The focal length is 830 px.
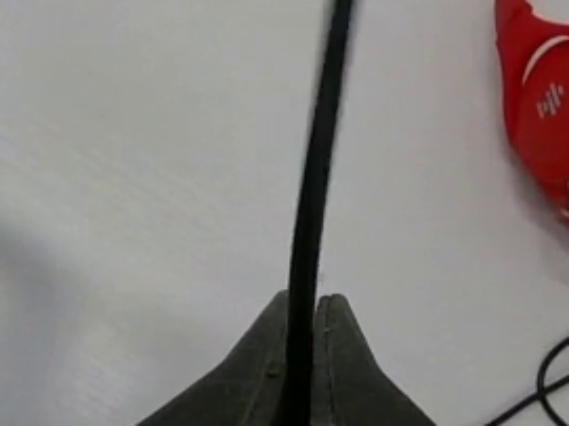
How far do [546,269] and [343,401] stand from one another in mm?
319

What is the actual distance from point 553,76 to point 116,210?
202 millimetres

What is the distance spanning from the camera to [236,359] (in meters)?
0.109

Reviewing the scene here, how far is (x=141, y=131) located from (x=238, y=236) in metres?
0.065

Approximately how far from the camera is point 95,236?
0.359 m

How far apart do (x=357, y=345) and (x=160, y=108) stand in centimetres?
28.2

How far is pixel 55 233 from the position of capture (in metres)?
0.357

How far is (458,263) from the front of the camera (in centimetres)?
38.2

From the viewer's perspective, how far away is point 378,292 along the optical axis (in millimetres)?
371

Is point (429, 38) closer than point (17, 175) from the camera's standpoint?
No

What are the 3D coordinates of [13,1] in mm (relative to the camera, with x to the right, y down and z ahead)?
(-124, -98, 387)

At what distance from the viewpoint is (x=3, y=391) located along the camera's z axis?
13.15 inches

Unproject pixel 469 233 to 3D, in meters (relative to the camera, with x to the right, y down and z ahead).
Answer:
(0.088, 0.010, 0.387)

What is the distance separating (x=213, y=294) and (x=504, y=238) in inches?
5.57

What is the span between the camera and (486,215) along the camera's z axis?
39.2 centimetres

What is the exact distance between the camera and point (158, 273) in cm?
35.8

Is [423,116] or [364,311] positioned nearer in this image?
[364,311]

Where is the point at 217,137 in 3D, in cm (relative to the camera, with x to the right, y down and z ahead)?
(-3.0, -3.5, 38.2)

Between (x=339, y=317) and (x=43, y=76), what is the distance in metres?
0.284

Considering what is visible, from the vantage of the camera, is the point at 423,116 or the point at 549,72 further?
the point at 423,116

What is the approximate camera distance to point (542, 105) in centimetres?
36.2
